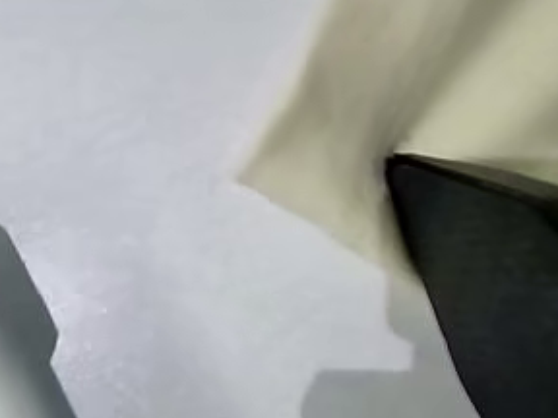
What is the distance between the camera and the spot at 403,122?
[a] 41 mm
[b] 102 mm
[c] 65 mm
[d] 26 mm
[b]
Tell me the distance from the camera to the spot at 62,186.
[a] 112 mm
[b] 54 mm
[a]
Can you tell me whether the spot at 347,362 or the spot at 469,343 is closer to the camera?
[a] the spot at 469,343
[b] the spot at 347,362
[a]
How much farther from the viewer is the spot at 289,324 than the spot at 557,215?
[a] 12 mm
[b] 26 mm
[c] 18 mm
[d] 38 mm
[d]
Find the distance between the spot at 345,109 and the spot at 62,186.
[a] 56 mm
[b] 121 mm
[a]
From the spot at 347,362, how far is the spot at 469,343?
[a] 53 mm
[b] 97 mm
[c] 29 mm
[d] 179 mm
[c]
